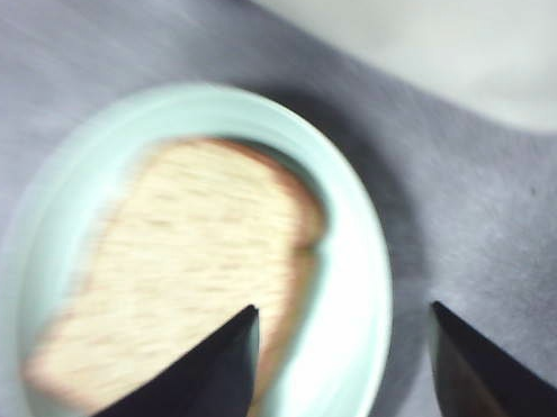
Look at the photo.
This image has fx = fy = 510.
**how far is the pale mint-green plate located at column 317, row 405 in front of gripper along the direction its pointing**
Around 7 cm

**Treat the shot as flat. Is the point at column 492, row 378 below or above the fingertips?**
Below

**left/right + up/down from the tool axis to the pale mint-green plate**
Left by 1 cm / down by 9 cm

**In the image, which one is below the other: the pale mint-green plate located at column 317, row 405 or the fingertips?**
The pale mint-green plate located at column 317, row 405

